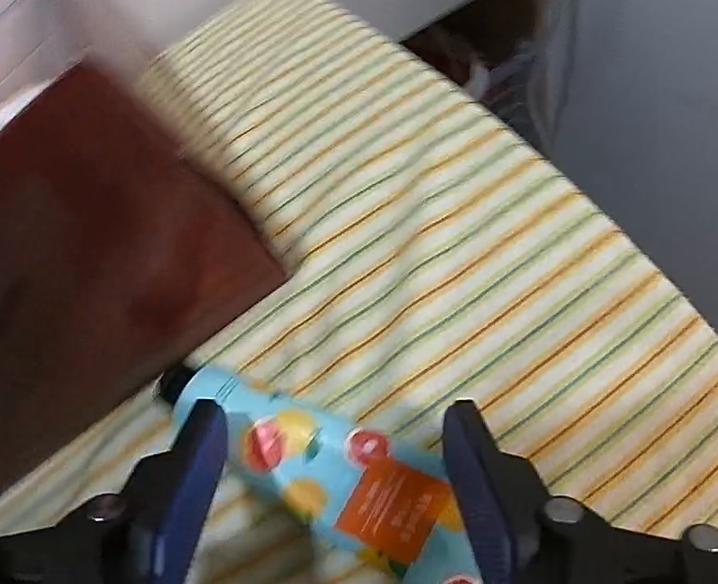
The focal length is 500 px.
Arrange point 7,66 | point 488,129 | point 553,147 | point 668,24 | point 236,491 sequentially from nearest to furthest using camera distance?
point 236,491 < point 488,129 < point 7,66 < point 668,24 < point 553,147

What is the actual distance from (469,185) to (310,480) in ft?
0.315

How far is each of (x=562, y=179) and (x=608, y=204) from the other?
51.8 centimetres

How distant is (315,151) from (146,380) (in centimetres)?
9.6

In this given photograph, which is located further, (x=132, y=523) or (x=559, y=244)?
(x=559, y=244)

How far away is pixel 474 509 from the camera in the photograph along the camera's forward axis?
0.288 ft

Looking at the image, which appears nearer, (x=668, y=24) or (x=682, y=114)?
(x=668, y=24)

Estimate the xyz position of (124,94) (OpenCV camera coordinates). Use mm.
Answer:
(-39, -33, 73)

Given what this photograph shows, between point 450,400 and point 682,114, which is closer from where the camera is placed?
point 450,400

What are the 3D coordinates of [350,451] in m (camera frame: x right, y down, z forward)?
(-0.002, 0.038, 0.116)

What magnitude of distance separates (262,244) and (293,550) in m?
0.083

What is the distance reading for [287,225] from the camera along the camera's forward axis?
16.1 cm

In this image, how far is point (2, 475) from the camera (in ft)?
0.465

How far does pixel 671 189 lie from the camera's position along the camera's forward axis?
0.451 metres

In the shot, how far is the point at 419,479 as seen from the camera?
0.111m

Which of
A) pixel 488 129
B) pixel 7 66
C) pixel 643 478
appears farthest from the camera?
pixel 7 66

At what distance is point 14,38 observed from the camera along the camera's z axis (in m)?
0.179

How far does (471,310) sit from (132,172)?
9.1 cm

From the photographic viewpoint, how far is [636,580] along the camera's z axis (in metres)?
0.063

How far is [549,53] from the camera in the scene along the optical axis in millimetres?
468

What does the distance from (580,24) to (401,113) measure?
0.373m

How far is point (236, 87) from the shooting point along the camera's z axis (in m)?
0.199

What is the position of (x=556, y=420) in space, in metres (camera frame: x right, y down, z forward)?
(0.049, 0.032, 0.116)
